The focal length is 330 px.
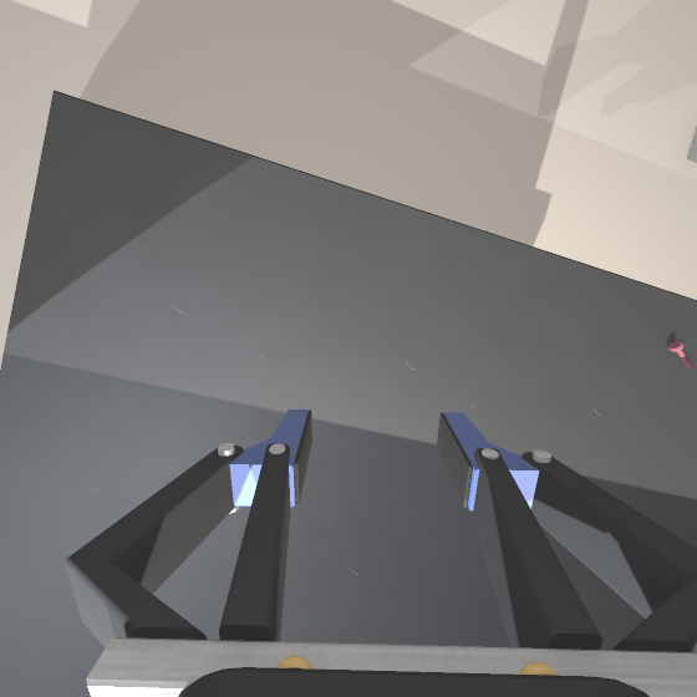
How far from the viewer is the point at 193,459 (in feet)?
1.014

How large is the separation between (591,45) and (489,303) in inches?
54.87

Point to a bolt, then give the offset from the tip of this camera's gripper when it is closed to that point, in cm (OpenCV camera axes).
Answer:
(678, 350), offset (35.2, -2.9, 22.9)

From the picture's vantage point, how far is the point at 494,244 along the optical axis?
32.8cm

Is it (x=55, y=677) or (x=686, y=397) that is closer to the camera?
(x=55, y=677)

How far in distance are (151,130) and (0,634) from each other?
0.477 meters

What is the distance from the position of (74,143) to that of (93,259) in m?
0.095

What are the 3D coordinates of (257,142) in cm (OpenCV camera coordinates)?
(-27.5, -62.0, 97.9)

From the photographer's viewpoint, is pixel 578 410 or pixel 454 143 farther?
pixel 454 143

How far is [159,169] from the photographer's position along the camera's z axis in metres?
0.281

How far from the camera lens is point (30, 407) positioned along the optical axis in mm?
286

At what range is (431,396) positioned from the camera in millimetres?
334

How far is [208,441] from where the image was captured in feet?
1.014

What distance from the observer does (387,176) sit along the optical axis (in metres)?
1.039

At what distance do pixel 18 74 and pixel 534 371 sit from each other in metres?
1.444

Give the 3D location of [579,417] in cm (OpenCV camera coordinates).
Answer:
(25.6, 7.6, 36.0)

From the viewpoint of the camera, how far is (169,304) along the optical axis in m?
0.293
